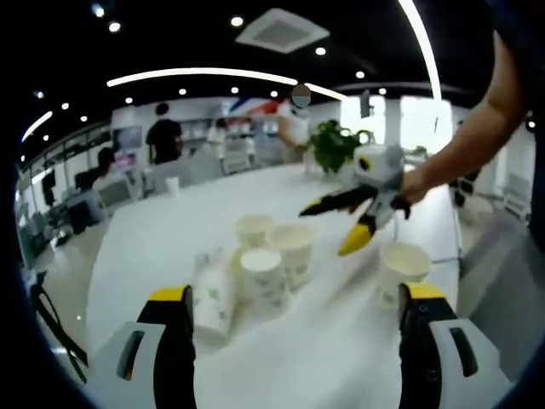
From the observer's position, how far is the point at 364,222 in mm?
233

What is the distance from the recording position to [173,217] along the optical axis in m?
0.550

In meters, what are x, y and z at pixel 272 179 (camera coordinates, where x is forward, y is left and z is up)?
(1.003, 0.103, 0.166)

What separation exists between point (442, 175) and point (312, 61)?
14.839 ft

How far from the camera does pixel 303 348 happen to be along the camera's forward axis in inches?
6.89

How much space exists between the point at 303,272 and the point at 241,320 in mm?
124

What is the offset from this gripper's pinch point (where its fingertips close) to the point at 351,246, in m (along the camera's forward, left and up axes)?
(0.104, -0.083, 0.001)

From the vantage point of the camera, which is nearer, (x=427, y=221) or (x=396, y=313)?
(x=396, y=313)

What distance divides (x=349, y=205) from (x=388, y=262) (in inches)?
5.56

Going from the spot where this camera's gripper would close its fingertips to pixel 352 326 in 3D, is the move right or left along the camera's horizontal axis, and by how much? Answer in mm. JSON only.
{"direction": "right", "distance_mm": 87}

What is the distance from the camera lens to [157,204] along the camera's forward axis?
0.681 m

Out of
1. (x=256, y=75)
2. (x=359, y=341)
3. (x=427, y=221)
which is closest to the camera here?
(x=359, y=341)

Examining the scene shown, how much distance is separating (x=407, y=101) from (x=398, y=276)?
19.042 feet

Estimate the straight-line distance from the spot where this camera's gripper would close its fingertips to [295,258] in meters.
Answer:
0.135

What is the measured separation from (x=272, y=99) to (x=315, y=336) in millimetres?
6632

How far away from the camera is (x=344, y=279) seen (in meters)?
0.288

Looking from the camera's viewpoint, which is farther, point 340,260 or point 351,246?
point 340,260

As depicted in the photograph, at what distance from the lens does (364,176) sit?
287mm

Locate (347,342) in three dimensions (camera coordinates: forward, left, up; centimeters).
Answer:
(17.5, -7.1, -16.8)

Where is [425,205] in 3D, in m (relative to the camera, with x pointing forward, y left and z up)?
(0.589, -0.545, 0.014)

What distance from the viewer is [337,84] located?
4426 millimetres

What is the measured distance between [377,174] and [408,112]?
18.371 feet

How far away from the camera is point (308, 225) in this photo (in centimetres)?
48.7

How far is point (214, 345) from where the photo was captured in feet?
0.556

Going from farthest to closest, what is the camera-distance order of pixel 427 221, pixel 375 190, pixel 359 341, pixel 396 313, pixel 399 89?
pixel 399 89 → pixel 427 221 → pixel 375 190 → pixel 396 313 → pixel 359 341

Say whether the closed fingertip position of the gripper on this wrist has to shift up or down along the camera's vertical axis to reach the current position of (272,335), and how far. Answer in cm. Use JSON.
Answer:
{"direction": "down", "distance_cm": 11.3}

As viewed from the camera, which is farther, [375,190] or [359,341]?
[375,190]
